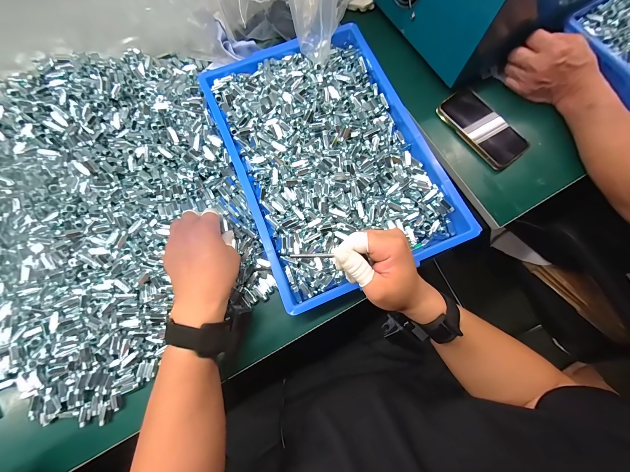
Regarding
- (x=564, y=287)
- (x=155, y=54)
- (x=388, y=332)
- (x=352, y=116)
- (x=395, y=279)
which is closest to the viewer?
(x=395, y=279)

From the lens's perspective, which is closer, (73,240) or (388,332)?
(388,332)

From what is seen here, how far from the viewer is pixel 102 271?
37.7 cm

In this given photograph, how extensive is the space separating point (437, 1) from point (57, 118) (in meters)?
0.64

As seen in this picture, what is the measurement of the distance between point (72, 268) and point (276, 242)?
0.29 meters

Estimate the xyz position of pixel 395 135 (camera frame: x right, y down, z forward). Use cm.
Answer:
(13.2, -16.6, 43.8)

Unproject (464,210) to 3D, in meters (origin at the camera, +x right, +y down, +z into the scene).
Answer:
(0.213, -0.036, 0.377)

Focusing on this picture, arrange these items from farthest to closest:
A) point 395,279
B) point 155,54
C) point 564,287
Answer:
point 564,287 → point 155,54 → point 395,279

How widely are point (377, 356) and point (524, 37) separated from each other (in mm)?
611

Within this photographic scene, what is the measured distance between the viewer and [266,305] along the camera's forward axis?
0.39 meters

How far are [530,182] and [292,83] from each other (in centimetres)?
42.5

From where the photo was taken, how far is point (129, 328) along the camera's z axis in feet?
1.18

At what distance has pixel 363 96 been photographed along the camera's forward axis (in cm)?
43.9

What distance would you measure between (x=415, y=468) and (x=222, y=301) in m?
0.24

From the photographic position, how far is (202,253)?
305 millimetres

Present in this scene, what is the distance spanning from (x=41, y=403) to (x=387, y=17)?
0.83 meters

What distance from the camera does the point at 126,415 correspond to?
359mm

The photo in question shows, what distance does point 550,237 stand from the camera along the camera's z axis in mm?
585

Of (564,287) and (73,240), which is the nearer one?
(73,240)

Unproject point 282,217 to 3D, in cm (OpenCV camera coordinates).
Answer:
(-4.9, -2.7, 39.7)

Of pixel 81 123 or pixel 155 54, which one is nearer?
pixel 81 123

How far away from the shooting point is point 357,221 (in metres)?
0.40

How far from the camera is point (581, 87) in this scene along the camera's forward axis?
0.43 m
